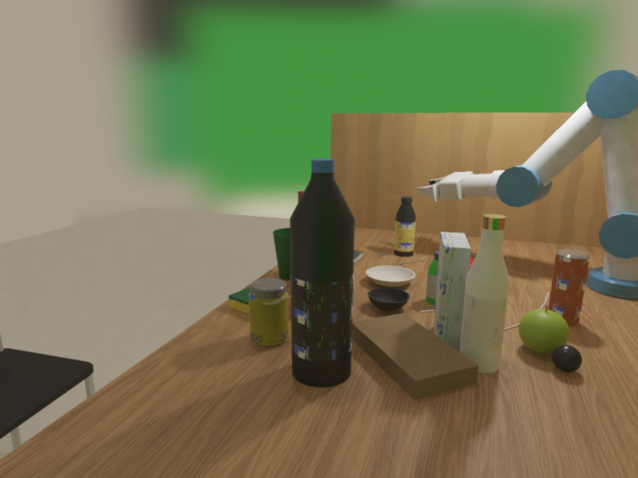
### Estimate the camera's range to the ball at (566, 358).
Around 65.8 cm

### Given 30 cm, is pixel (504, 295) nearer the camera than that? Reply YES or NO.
NO

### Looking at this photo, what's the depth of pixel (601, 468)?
Around 48.8 cm

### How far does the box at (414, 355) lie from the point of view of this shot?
Around 66.1 cm

